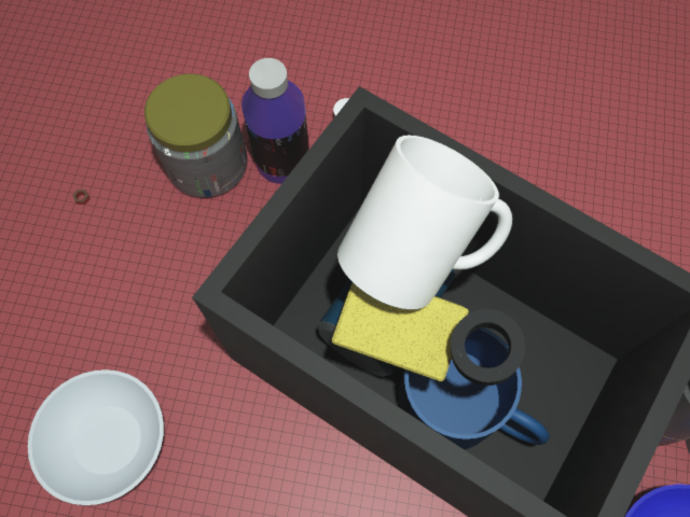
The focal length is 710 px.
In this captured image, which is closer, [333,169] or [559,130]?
[333,169]

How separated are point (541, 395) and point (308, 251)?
0.780 feet

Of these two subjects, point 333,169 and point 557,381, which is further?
point 557,381

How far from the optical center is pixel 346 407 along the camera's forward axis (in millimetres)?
476

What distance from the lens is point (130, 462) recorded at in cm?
59.4

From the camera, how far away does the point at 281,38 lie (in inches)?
29.86

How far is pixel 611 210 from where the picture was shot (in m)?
0.682

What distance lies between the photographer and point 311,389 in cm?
50.2

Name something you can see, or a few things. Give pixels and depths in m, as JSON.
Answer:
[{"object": "bowl", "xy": [95, 437], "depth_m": 0.603}, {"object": "bottle", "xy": [275, 120], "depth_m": 0.598}, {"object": "mug", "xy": [470, 400], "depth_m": 0.608}]

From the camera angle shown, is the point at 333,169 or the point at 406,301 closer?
the point at 406,301

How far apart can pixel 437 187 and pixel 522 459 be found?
0.280m

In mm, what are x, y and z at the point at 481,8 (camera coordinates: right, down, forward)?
(149, -274, 773)

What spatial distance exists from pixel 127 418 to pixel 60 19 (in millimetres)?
434

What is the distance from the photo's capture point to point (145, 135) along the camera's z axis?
71.5 centimetres

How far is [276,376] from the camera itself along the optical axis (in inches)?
21.72

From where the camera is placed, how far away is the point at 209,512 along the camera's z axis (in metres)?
0.584

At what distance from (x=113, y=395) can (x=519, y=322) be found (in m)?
0.357

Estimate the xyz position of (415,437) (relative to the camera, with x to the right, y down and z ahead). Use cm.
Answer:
(4.4, 11.1, 43.8)
